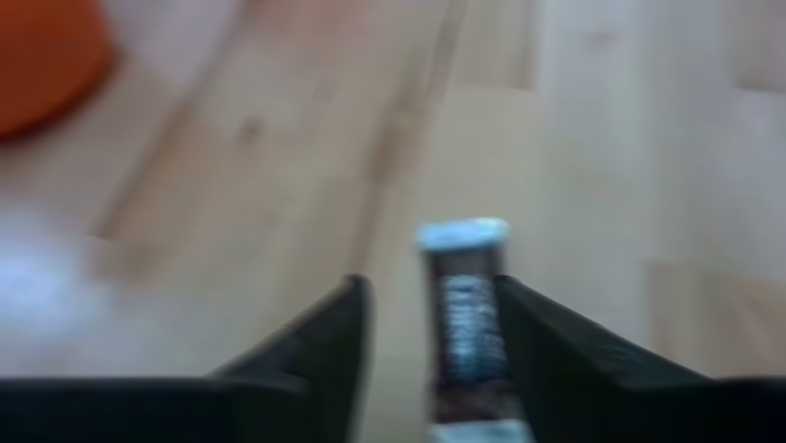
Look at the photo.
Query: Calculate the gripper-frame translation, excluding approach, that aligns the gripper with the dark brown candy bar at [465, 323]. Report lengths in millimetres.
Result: Right 13 millimetres, down 22 millimetres.
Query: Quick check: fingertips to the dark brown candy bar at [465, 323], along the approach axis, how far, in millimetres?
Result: Approx. 19 millimetres.
